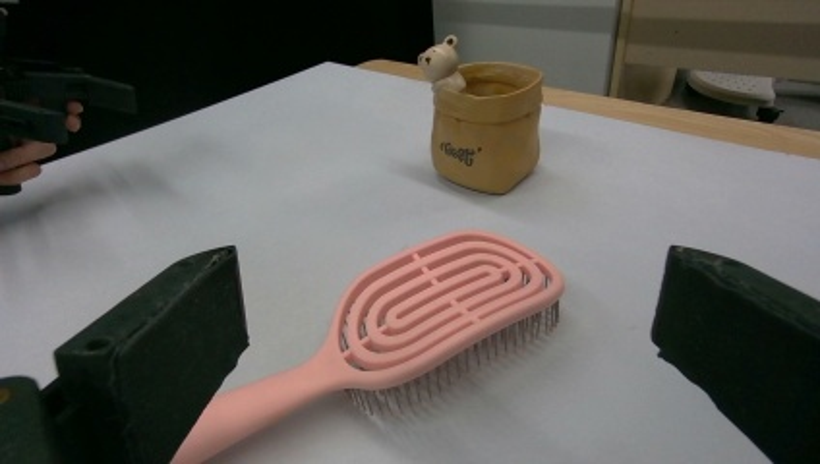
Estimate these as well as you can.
- If a box is put right beside the brush handle at x=248, y=408 on its right-hand side in the picture, is it horizontally closer to the hairbrush at x=465, y=292 than the brush handle at x=248, y=408 is?
A: yes B: no
- A
- If the arm swaps the places of the hairbrush at x=465, y=292 and the brush handle at x=248, y=408, which way does the hairbrush at x=465, y=292 travel in the image, right or left?
A: right B: left
- B
